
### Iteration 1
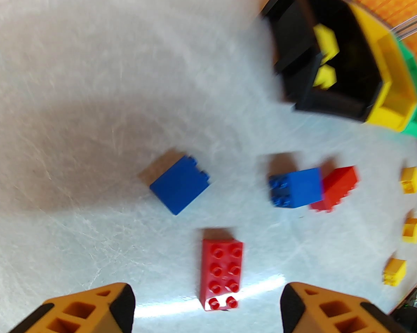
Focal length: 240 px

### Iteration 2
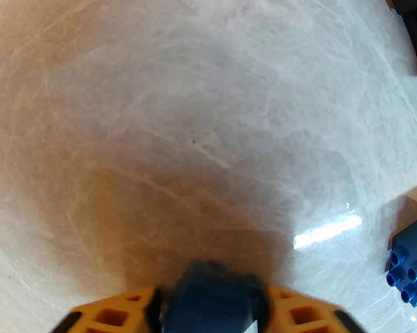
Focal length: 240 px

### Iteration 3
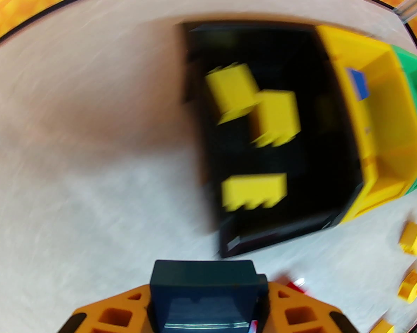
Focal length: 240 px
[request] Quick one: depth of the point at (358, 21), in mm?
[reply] 268 mm
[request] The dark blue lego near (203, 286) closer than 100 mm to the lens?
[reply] yes
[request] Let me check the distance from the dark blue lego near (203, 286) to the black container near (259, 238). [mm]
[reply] 109 mm
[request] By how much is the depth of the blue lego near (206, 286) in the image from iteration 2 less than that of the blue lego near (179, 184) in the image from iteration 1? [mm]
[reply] 112 mm
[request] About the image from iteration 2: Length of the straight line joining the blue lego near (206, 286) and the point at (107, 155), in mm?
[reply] 57 mm
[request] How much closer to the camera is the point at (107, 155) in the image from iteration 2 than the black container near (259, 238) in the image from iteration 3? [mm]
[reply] 92 mm
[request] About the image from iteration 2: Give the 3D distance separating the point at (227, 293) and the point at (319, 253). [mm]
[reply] 43 mm
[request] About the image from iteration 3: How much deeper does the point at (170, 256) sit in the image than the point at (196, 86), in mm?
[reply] 64 mm
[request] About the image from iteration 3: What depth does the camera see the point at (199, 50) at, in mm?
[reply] 142 mm
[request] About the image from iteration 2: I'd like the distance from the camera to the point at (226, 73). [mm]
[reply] 73 mm
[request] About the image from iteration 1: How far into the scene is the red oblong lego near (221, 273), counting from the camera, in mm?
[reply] 179 mm
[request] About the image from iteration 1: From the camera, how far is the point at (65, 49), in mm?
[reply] 182 mm
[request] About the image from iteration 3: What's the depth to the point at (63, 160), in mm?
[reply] 199 mm
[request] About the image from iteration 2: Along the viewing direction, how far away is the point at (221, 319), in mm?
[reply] 73 mm
